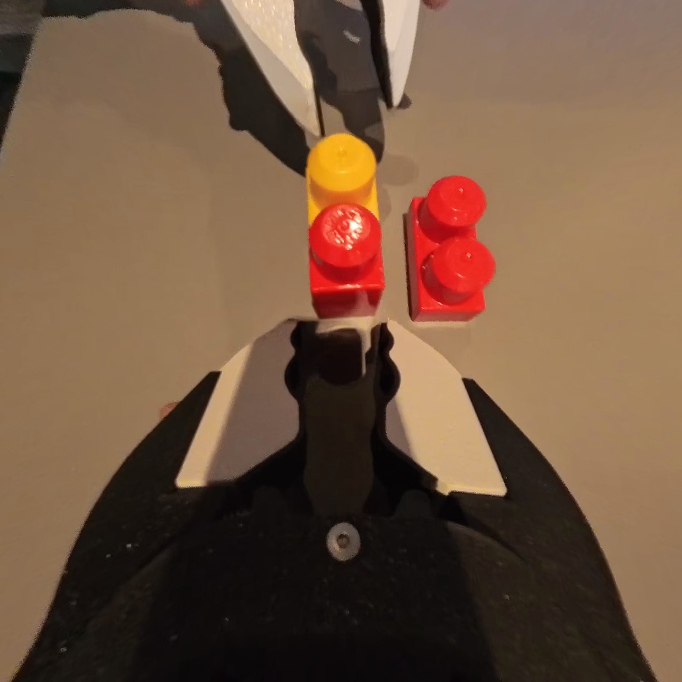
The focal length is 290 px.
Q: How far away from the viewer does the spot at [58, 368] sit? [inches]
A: 5.9 inches
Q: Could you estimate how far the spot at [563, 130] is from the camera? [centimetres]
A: 18.1 centimetres
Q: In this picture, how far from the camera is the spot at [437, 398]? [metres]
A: 0.086 metres
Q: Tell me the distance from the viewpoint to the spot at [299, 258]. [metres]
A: 0.164 metres
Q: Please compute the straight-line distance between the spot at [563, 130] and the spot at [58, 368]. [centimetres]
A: 32.7 centimetres
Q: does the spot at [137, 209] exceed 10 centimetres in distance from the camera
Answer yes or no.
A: yes
